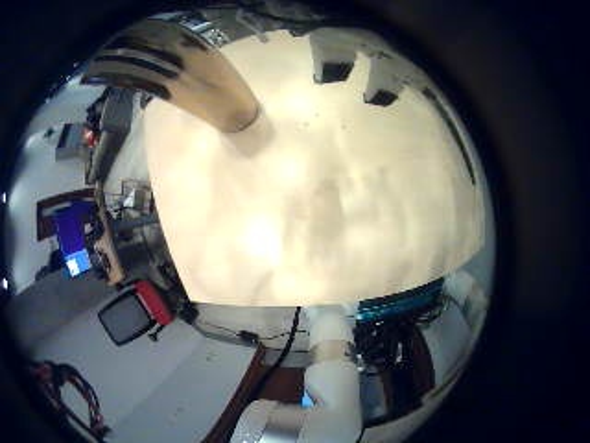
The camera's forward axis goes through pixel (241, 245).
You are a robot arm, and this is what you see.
Which is closer to the camera if you compare the surface at (198,357) and the surface at (188,333)? surface at (198,357)
So how far away from us is the surface at (362,209) in this picture? Measure in centimeters. 18.4
Which is closest to the camera between the surface at (224,135) and the surface at (247,331)? surface at (224,135)
Depth reading at the surface at (318,218)? Measure in centimeters. 22.1
Estimate the distance that separates the surface at (247,331) and the surface at (224,135). Measure in centimeters. 168.2
How far apart, point to point, are the surface at (318,218) and the surface at (362,209)? Measure in centimeters. 8.2
For this image, determine the depth of the surface at (179,218). Measure in centimeters. 35.4
How far apart are the surface at (188,333) and the surface at (179,218) in real space, point to point? Measure in centimeters. 201.1
